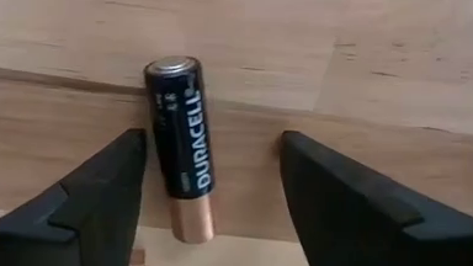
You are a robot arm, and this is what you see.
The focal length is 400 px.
How much lateral travel brings the tool tip in line with the loose Duracell battery seen at 184,150? Roughly is fine.
Answer: Left 1 centimeter.
